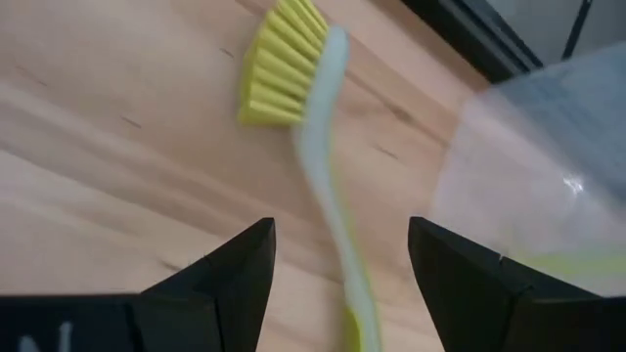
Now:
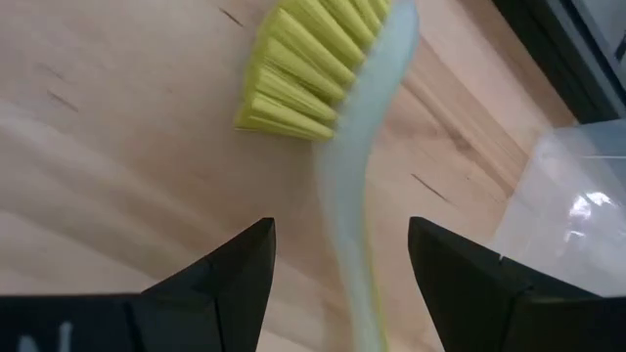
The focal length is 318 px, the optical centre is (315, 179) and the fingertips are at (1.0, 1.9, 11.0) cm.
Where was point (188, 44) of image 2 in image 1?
[199, 72]
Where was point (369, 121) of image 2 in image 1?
[325, 108]
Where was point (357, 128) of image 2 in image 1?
[317, 115]
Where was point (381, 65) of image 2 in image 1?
[325, 70]
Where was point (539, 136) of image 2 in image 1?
[463, 100]
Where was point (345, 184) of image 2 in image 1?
[317, 152]
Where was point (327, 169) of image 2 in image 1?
[302, 143]
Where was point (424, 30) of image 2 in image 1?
[358, 36]
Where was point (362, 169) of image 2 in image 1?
[326, 143]
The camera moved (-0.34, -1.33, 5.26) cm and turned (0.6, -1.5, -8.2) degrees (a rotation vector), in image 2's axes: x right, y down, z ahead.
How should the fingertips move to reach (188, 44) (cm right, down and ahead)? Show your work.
Same point in image 1: (199, 72)
Lens distortion: small
Without the rotation = (199, 72) rotated by (-0.6, 1.5, 8.2) degrees = (225, 62)
Parallax in x = 225 − 188 = 37 px
Pixels from centre = 225 − 315 = -90 px
Depth = (focal length × move right − pixels from centre × move ahead) / parallax = (318 × (-0.34) − (-90) × 5.26) / 37 = (-108.12 − (-473.4)) / 37 = 365.28 / 37 = 9.9 cm
Right of the camera = (x − centre x) × depth / focal length = (188 − 315) × 9.9 / 318 = -4.0 cm
Down from the camera = (y − centre y) × depth / focal length = (44 − 179) × 9.9 / 318 = -4.2 cm
From the fingertips = (right, down, depth) − fingertips = (-4.0, -4.2, 9.9) − (1.0, 1.9, 11.0) = (-5.0, -6.1, -1.1) cm
Between the fingers? no
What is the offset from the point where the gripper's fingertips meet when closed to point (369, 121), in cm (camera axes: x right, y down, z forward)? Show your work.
Same point in image 1: (325, 108)
Lens distortion: small
Without the rotation = (325, 108) rotated by (-0.6, 1.5, 8.2) degrees = (343, 114)
Parallax in x = 343 − 369 = -26 px
Pixels from centre = 343 − 315 = 28 px
Depth = (focal length × move right − pixels from centre × move ahead) / parallax = (318 × (-0.34) − 28 × 5.26) / (-26) = (-108.12 − 147.28) / (-26) = -255.4 / (-26) = 9.8 cm
Right of the camera = (x − centre x) × depth / focal length = (369 − 315) × 9.8 / 318 = 1.7 cm
Down from the camera = (y − centre y) × depth / focal length = (121 − 179) × 9.8 / 318 = -1.8 cm
From the fingertips = (right, down, depth) − fingertips = (1.7, -1.8, 9.8) − (1.0, 1.9, 11.0) = (0.7, -3.7, -1.2) cm
Between the fingers? no
